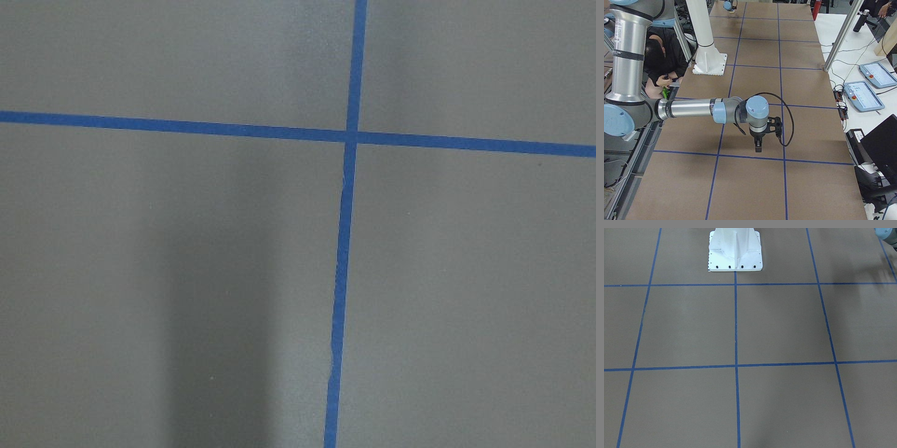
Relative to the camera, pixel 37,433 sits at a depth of 38.3 centimeters.
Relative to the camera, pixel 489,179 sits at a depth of 37.1 centimeters.
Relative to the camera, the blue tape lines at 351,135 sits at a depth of 37.5 centimeters.
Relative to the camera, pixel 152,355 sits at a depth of 38.0 centimeters.
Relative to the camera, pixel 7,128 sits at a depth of 38.6 centimeters.
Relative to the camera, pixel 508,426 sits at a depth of 36.9 centimeters.
